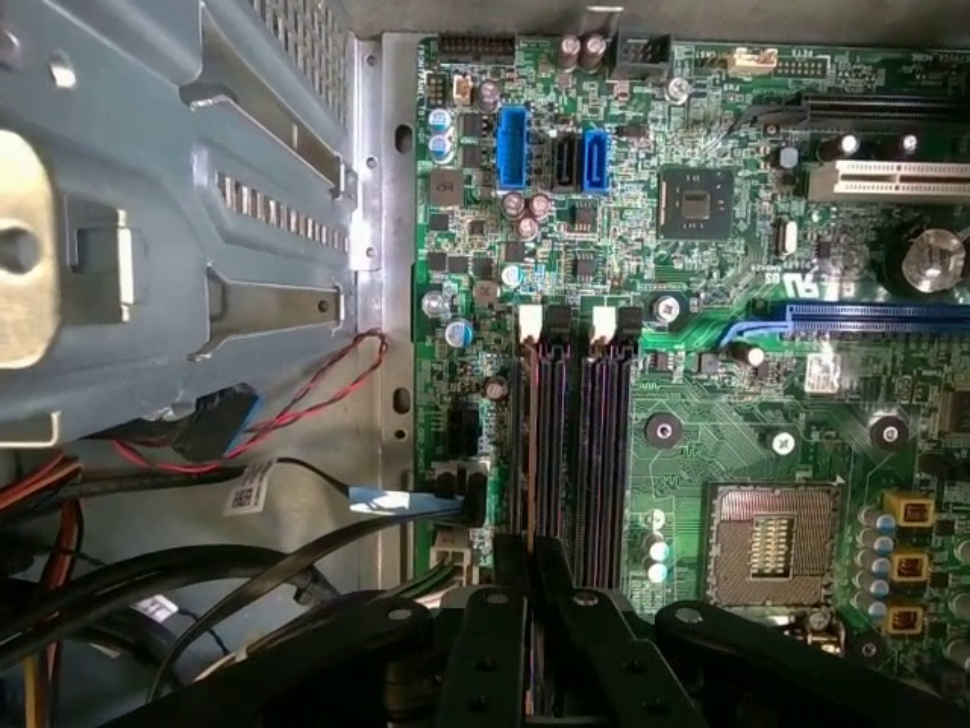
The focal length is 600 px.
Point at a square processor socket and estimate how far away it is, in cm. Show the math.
Position in the image: (773, 530)
Edges: (710, 544), (834, 544)
Size in the image = 834 - 710 = 124 px
Actual size ≈ 4.2 cm
Depth = focal length * actual size / size in the image = 600 * 4.2 / 124 = 20.3 cm
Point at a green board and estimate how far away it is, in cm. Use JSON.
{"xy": [820, 390], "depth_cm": 19.2}
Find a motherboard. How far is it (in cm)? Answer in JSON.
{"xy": [691, 311], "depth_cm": 18.8}
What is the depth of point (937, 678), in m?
0.203
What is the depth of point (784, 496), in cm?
19.5
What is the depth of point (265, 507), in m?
0.202
